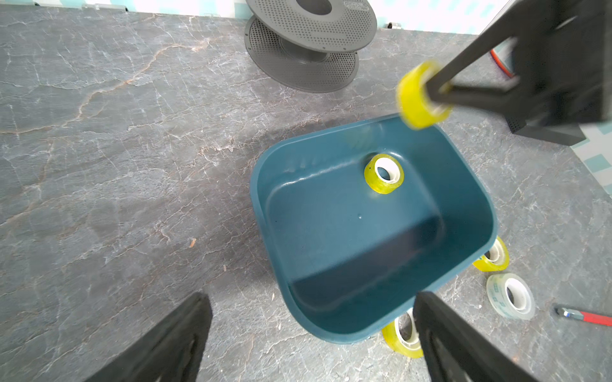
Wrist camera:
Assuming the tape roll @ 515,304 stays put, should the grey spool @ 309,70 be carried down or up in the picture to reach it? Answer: down
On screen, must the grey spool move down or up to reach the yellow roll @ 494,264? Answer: down
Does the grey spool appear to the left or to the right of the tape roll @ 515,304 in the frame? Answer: left
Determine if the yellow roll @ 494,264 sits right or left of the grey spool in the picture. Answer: right
